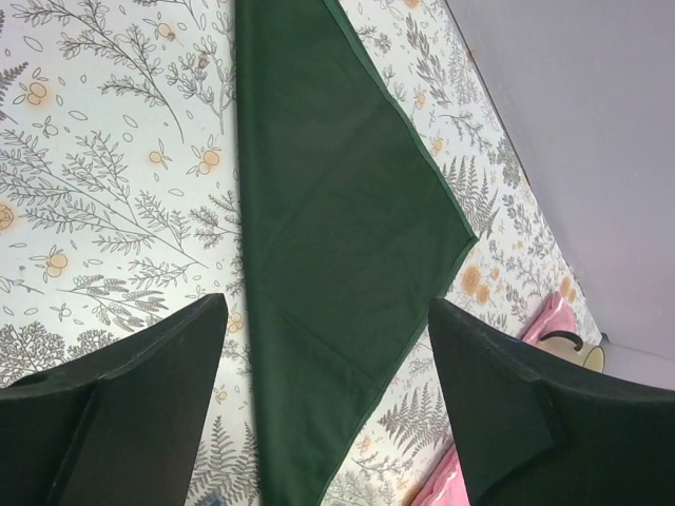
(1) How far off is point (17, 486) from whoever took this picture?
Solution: Around 58 mm.
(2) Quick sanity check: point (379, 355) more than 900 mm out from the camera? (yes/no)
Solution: No.
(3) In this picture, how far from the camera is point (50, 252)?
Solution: Around 274 mm.
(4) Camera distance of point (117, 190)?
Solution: Around 292 mm.
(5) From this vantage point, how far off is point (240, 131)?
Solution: Around 336 mm.
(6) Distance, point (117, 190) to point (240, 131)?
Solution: Around 105 mm.
